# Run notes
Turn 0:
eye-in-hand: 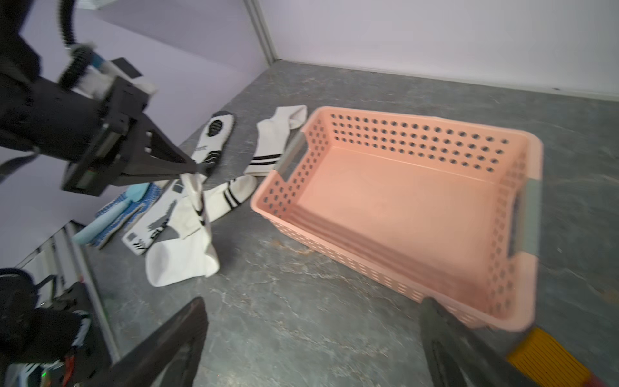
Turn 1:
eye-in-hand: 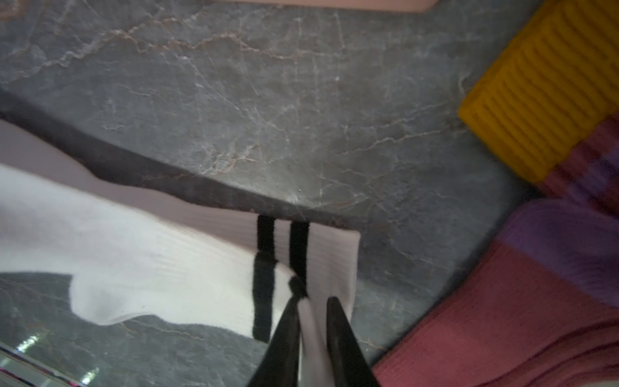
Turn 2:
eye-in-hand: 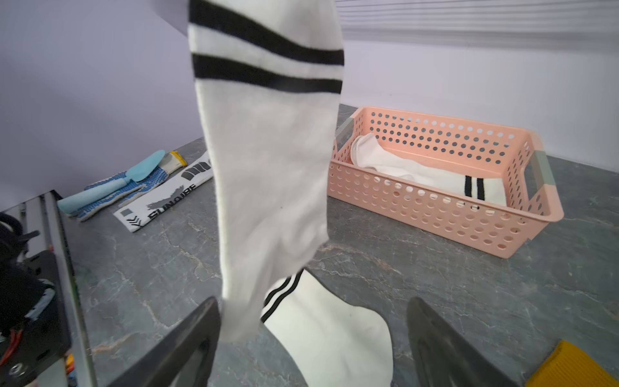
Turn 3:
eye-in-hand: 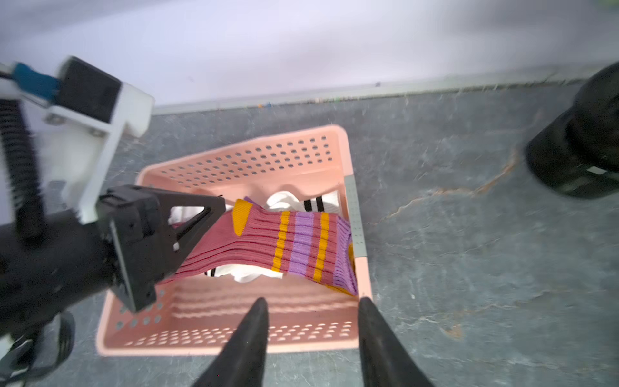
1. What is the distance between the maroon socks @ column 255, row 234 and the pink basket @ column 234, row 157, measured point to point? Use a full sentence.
The pink basket @ column 234, row 157 lies at a distance from the maroon socks @ column 255, row 234 of about 4.1 inches.
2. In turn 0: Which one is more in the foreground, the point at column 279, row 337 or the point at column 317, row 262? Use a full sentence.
Of the point at column 279, row 337 and the point at column 317, row 262, the shallower in depth is the point at column 279, row 337.
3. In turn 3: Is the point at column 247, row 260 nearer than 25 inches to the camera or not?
Yes
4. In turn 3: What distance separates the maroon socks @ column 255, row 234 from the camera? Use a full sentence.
The maroon socks @ column 255, row 234 sit 11.1 inches from the camera.
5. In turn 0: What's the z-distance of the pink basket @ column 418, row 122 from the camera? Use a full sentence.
The pink basket @ column 418, row 122 has a depth from the camera of 12.1 inches.
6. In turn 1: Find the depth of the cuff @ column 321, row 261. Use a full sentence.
The distance from the camera to the cuff @ column 321, row 261 is 4.4 inches.
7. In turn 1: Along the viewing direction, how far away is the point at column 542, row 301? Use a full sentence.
The range from the camera to the point at column 542, row 301 is 3.7 inches.
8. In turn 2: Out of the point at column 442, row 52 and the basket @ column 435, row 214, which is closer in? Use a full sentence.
In the comparison between the point at column 442, row 52 and the basket @ column 435, row 214, the closer to the camera is the basket @ column 435, row 214.
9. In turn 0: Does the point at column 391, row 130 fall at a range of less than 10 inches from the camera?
No
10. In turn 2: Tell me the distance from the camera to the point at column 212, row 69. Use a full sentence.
The point at column 212, row 69 is at a depth of 2.7 inches.
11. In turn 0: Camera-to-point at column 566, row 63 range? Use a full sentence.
Relative to the camera, the point at column 566, row 63 sits at a depth of 14.0 inches.
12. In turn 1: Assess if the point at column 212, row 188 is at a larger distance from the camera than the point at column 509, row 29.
Yes
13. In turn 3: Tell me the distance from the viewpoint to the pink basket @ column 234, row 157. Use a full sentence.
Seen from the camera, the pink basket @ column 234, row 157 lies at a depth of 11.8 inches.
